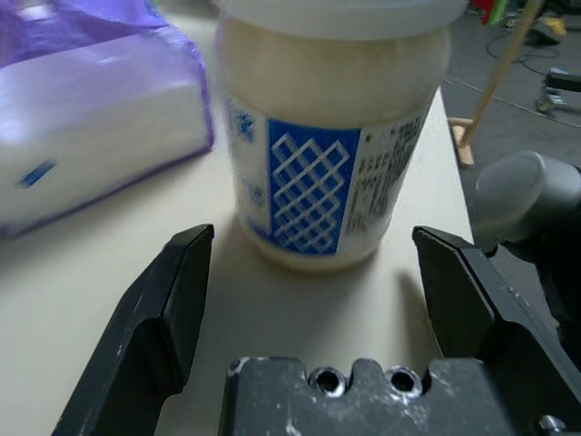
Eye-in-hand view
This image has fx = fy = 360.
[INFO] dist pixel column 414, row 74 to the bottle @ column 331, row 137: 0.8 inches
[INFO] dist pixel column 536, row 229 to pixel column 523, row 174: 1.9 inches
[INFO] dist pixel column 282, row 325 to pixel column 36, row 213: 3.8 inches
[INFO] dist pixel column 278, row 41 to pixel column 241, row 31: 0.3 inches
